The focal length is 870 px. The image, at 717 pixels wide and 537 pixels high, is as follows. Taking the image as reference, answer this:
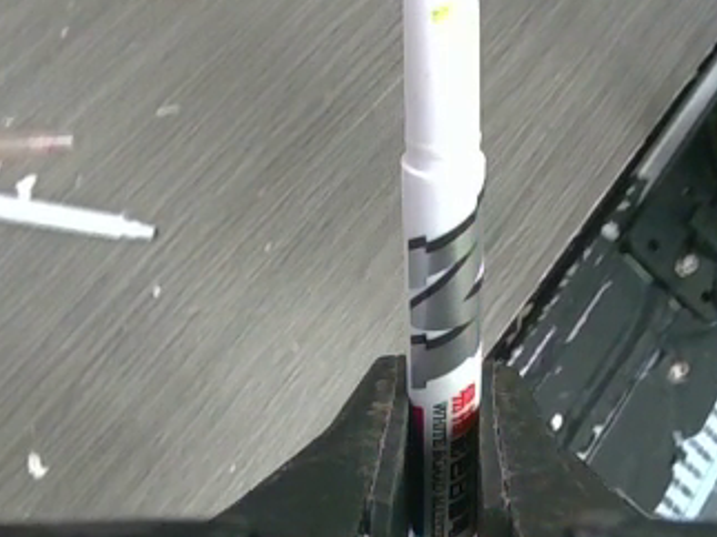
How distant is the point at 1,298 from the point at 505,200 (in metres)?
0.223

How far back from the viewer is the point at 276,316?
37.3 cm

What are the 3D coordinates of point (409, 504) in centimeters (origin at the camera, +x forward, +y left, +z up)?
(12.6, -0.8, -3.4)

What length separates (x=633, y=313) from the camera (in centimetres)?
42.7

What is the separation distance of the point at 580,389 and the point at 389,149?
14.6cm

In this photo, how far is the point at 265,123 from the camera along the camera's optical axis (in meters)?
0.388

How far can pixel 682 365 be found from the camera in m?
0.425

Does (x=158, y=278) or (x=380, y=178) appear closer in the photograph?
(x=158, y=278)

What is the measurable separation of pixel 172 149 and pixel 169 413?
0.109 m

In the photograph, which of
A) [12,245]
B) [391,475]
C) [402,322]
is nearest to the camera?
[391,475]

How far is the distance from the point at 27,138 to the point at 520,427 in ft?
0.960

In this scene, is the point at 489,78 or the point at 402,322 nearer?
the point at 402,322

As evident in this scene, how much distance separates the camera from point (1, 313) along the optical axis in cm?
34.2

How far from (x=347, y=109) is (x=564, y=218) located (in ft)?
0.394

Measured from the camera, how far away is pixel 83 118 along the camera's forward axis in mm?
365

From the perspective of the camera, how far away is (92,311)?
0.352 m

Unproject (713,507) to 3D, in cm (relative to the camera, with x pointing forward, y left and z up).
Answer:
(42.0, -17.9, -12.0)

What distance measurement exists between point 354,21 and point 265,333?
0.153 meters

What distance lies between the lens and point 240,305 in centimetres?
37.0

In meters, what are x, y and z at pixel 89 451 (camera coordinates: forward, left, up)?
(0.342, 0.102, -0.070)

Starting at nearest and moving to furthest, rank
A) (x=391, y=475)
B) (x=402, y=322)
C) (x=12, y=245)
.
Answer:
1. (x=391, y=475)
2. (x=12, y=245)
3. (x=402, y=322)

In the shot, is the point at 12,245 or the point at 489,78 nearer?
the point at 12,245

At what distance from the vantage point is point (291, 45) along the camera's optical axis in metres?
0.399
